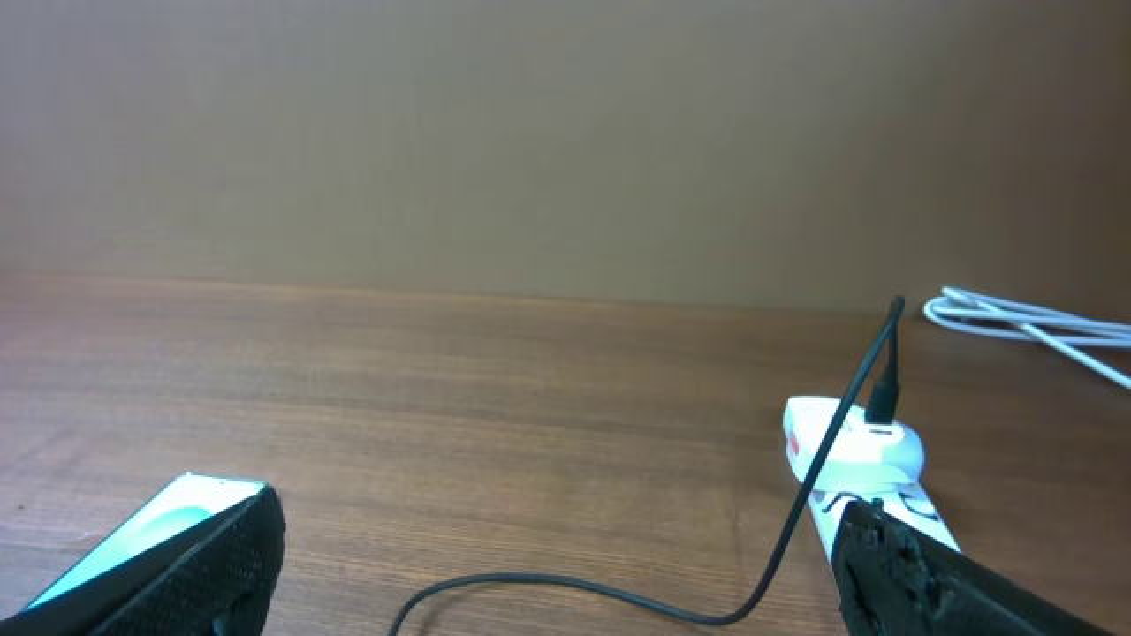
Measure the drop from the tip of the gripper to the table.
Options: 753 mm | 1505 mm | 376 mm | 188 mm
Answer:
188 mm
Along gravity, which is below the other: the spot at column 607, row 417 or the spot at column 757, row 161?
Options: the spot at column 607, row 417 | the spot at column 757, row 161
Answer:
the spot at column 607, row 417
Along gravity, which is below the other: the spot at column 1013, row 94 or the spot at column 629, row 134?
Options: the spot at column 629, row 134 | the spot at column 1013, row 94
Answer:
the spot at column 629, row 134
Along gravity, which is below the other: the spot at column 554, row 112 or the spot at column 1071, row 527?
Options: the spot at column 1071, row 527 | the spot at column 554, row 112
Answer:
the spot at column 1071, row 527
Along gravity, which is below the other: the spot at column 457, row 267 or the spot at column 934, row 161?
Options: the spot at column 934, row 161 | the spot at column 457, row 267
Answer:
the spot at column 457, row 267
